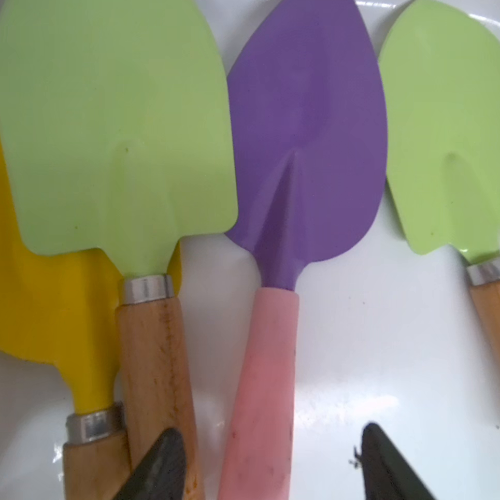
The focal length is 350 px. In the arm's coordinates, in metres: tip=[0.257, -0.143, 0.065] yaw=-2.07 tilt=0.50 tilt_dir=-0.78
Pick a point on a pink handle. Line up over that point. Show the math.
Pink handle: at (267, 383)
Spot straight below the gripper: (263, 405)
Gap right in the image ≈ 0.001 m
Gap up in the image ≈ 0.006 m
Image right, in the arm's axes = (cos(yaw), sin(yaw)) = (cos(-2.07), sin(-2.07)) = (-0.479, -0.878)
Image up, in the arm's axes = (-sin(yaw), cos(yaw)) = (0.878, -0.479)
Move = gap right · image right + gap up · image up = 0.001 · (-0.479, -0.878) + 0.006 · (0.878, -0.479) = (0.005, -0.004) m
Target = tip + move = (0.257, -0.143) + (0.005, -0.004) = (0.262, -0.147) m
Distance to move = √(0.005² + (-0.004)²) = 0.006 m
Already lined up (within 0.02 m)? 0.006 < 0.02, so yes
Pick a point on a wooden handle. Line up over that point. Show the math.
Wooden handle: at (159, 372)
Spot straight below the gripper: (263, 405)
Gap right in the image ≈ -0.035 m
Gap up in the image ≈ 0.012 m
Image right, in the arm's axes = (cos(yaw), sin(yaw)) = (cos(-2.07), sin(-2.07)) = (-0.479, -0.878)
Image up, in the arm's axes = (-sin(yaw), cos(yaw)) = (0.878, -0.479)
Move = gap right · image right + gap up · image up = -0.035 · (-0.479, -0.878) + 0.012 · (0.878, -0.479) = (0.027, 0.025) m
Target = tip + move = (0.257, -0.143) + (0.027, 0.025) = (0.284, -0.118) m
Distance to move = √(0.027² + 0.025²) = 0.037 m
Already lined up (within 0.02 m)? 0.037 ≥ 0.02, so no
